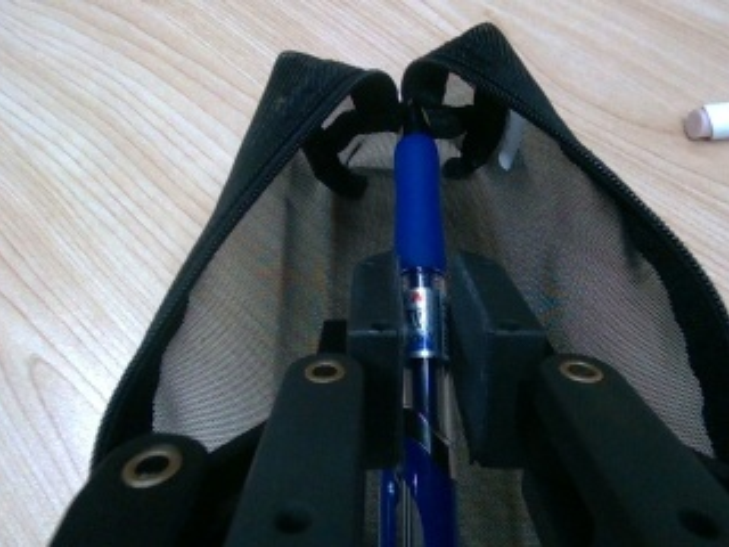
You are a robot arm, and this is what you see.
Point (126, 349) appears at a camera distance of 17.1 centimetres.
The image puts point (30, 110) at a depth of 21.8 centimetres.
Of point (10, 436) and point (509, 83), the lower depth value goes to point (509, 83).
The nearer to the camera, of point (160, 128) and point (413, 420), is point (413, 420).
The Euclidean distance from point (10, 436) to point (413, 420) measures 14.9 centimetres.
